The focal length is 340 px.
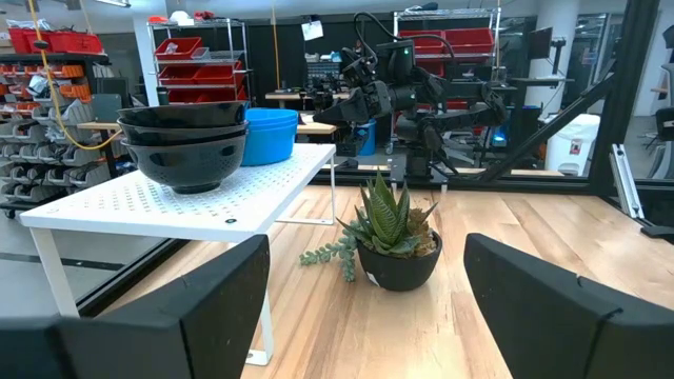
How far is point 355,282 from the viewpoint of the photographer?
0.433 meters

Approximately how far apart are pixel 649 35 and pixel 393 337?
2.288 ft

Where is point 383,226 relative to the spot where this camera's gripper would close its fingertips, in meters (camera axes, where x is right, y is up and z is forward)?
(0.038, -0.018, 0.263)

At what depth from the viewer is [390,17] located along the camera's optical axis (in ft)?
14.132

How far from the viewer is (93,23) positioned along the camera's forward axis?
14.804ft

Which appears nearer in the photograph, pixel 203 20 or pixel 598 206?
pixel 598 206

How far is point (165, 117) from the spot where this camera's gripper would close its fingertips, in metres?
0.247

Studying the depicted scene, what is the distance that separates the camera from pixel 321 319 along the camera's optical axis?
371mm

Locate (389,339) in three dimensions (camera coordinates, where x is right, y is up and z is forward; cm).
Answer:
(5.0, -14.7, 34.1)

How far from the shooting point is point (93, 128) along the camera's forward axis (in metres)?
2.362

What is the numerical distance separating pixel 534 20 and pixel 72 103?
471.5 cm

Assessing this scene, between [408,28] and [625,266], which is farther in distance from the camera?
[408,28]

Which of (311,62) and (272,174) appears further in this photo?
(311,62)

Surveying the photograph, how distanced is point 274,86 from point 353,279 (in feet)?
15.038

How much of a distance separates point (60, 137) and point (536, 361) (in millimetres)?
3236

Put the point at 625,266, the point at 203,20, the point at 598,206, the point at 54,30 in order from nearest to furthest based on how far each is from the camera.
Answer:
1. the point at 625,266
2. the point at 598,206
3. the point at 54,30
4. the point at 203,20

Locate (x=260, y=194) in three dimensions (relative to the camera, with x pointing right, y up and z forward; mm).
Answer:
(-78, -1, 336)

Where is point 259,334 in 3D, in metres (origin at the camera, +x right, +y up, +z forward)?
(-0.083, -0.146, 0.350)

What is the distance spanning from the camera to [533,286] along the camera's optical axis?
0.247 ft

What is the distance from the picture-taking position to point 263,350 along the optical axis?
1.085 feet

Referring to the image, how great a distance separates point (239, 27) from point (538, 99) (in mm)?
4125

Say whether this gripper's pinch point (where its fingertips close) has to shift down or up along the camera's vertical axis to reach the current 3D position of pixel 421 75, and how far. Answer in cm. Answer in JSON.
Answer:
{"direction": "up", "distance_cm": 25.2}

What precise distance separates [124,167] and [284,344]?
10.386 ft

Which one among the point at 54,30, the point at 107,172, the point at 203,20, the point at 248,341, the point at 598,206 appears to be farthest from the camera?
the point at 203,20

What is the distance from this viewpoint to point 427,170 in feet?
2.503

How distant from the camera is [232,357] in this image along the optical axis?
78 millimetres

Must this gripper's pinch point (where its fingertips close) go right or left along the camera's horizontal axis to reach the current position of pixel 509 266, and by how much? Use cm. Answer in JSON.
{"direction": "right", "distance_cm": 3.2}
